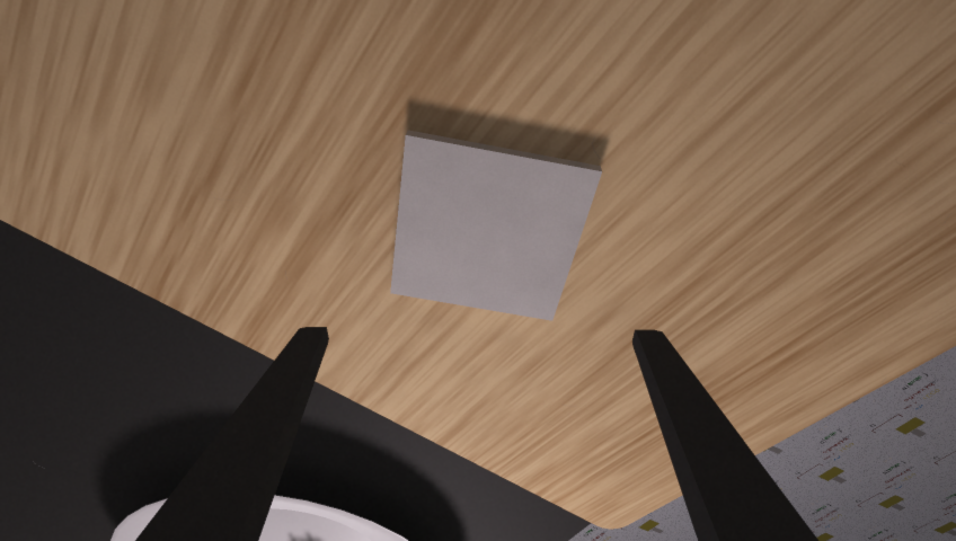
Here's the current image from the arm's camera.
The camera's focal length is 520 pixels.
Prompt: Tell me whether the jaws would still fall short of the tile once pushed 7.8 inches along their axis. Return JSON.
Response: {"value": false}

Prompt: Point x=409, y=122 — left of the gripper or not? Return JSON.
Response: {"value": true}

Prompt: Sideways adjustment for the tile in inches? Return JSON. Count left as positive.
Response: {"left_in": -0.1}

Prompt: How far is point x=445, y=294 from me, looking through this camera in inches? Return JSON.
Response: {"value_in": 9.3}

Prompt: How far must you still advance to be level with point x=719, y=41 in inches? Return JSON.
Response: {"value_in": 3.5}

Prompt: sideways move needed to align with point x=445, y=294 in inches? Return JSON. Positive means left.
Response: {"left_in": 0.6}

